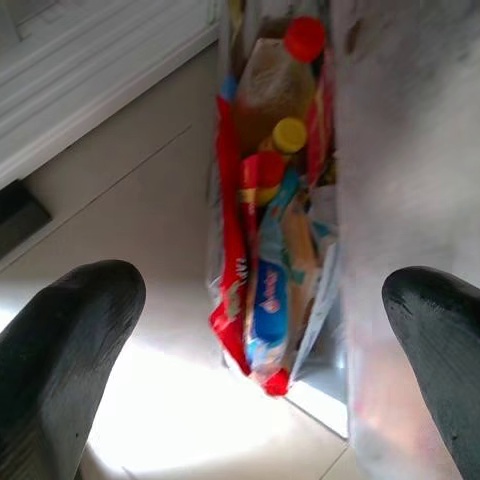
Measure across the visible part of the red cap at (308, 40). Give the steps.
Actual size ≈ 3.5 cm
Opposite edges: (291, 23), (320, 52)
Apparent size = √((320 − 291)² + (52 − 23)²) = 41 px
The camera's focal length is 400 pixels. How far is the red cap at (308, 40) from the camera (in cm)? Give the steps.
Depth = focal length × actual size / apparent size = 400 × 3.5 / 41 = 34.1 cm
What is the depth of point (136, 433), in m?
0.582
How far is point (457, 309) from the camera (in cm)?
7.5
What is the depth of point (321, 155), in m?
0.394
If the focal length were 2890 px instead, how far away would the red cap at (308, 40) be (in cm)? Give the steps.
Depth = focal length × actual size / apparent size = 2890 × 3.5 / 41 = 246.7 cm
